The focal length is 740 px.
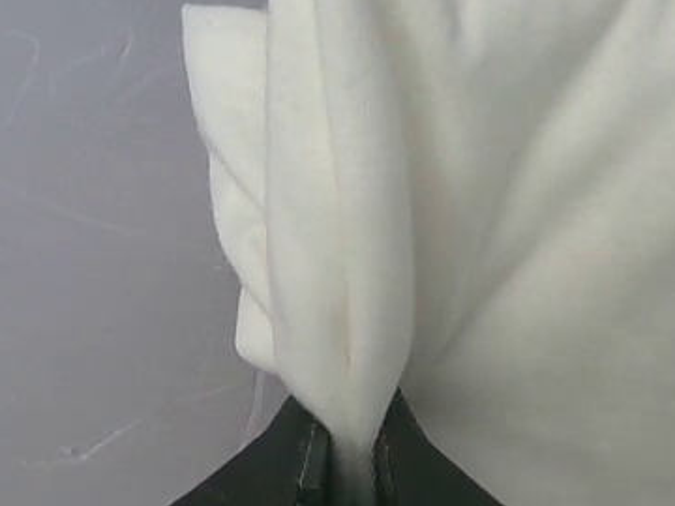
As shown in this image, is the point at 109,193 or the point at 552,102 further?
the point at 109,193

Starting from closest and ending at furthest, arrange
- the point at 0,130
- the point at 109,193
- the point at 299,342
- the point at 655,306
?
the point at 299,342 < the point at 655,306 < the point at 0,130 < the point at 109,193

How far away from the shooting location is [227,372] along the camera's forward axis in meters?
0.282

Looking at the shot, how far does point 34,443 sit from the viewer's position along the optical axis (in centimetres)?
23.8

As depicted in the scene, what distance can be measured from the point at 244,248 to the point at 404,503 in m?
0.063

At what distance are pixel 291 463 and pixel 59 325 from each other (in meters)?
0.171

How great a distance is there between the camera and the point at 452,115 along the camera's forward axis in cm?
13.6

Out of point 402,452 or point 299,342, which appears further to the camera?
point 299,342

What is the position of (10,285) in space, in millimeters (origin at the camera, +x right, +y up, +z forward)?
(-103, -11, 233)

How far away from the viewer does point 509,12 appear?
0.134 meters

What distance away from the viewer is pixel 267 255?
0.128 m

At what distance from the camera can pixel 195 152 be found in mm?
272

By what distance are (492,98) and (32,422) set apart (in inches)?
7.18

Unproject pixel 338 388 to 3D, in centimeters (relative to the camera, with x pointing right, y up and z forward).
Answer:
(0.0, -2.1, 11.4)

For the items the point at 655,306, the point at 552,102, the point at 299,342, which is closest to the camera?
the point at 299,342

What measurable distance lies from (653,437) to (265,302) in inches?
4.28

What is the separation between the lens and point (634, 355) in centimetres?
16.9

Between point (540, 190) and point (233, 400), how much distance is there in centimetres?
17.3

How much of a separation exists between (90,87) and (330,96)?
0.490 feet

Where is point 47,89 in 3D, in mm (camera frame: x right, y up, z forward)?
(-92, 52, 239)

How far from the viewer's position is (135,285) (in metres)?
0.259

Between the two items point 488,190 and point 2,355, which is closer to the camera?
point 488,190

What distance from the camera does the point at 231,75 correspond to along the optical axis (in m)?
0.126
